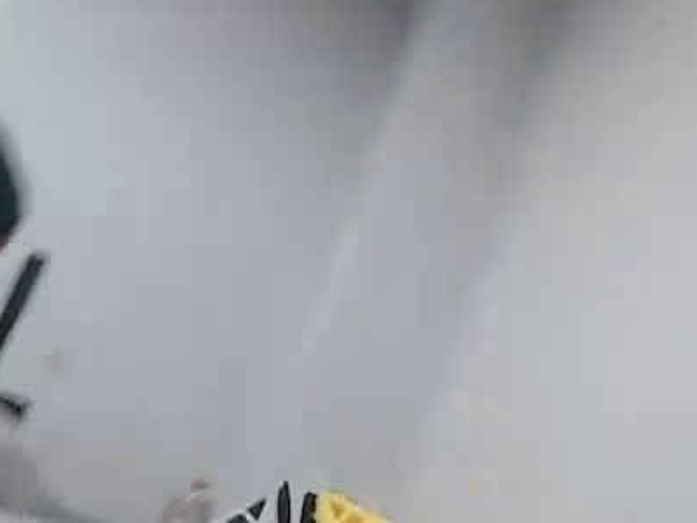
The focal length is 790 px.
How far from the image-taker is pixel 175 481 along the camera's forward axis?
77.89 inches

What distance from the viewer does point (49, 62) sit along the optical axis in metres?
2.131

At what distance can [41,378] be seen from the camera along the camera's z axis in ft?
6.582

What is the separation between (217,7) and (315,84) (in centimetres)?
34.1

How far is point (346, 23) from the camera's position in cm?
222.9

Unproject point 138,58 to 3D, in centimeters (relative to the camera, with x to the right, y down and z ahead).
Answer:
(-56.5, -54.5, 215.9)

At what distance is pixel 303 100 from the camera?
2178mm

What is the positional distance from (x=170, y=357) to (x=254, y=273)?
306mm

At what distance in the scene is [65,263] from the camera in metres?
2.072

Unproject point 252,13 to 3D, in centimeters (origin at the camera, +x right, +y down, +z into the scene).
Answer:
(-26.4, -67.9, 220.6)

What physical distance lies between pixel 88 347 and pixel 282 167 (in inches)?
27.23

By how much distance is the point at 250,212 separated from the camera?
2120mm

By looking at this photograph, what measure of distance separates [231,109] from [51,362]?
816 mm

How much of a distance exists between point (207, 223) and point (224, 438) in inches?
22.22

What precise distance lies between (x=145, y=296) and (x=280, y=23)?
0.830m

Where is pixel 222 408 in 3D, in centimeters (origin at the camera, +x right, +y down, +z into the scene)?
(-32.3, 37.6, 202.0)

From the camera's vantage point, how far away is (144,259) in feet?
6.836

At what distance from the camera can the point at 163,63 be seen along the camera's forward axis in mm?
2165
